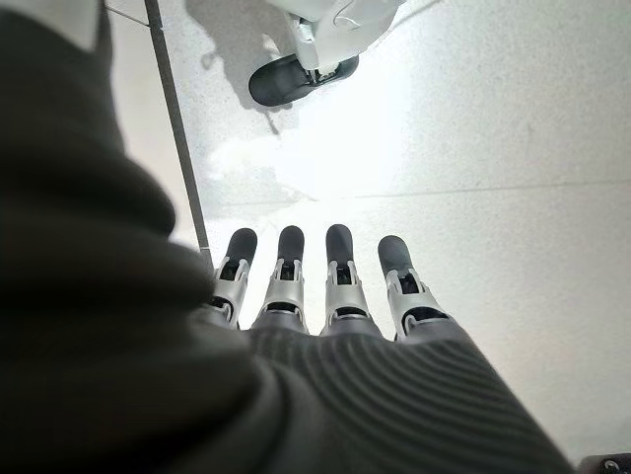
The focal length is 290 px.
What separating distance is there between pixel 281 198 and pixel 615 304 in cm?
75.0

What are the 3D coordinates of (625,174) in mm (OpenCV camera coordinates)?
(591, -116, 500)

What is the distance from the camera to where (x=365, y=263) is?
0.584 metres

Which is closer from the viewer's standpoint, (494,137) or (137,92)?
(137,92)

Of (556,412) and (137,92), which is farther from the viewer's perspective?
(556,412)

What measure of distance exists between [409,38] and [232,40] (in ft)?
0.884

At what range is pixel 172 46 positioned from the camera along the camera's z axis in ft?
1.476

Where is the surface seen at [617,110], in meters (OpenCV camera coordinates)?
(0.534, -0.212, 0.460)

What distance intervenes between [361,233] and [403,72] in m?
0.274

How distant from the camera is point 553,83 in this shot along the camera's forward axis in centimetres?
45.8

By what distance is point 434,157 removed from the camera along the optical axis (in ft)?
1.662

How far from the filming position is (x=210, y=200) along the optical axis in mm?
541

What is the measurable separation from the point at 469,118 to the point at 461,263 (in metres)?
0.268

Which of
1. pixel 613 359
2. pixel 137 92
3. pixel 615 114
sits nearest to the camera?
pixel 137 92

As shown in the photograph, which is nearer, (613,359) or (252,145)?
(252,145)

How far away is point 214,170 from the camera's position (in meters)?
0.521

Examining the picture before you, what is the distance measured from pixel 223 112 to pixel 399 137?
299 mm

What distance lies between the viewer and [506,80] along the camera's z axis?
0.460 metres

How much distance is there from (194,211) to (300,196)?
188 millimetres

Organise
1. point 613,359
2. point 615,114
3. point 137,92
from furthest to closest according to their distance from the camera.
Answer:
point 613,359, point 615,114, point 137,92

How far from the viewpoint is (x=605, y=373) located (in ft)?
2.251

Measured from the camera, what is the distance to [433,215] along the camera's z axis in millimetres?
545

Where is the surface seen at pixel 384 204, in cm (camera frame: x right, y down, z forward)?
(17.2, -6.4, 54.1)
